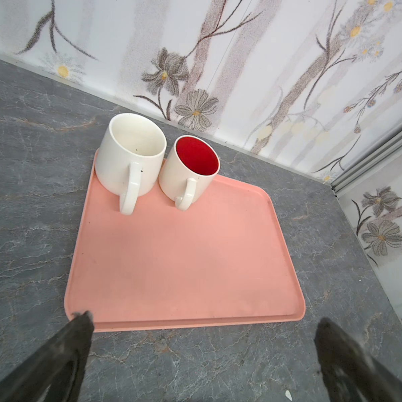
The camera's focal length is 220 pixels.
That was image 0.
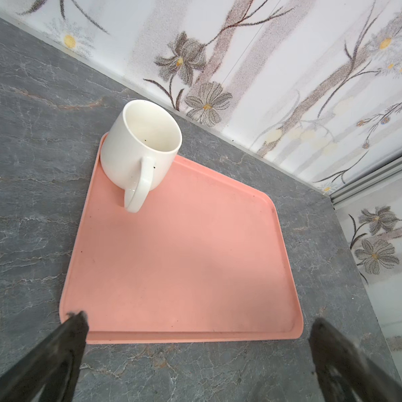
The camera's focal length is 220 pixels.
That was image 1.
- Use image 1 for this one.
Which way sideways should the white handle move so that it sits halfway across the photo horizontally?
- right
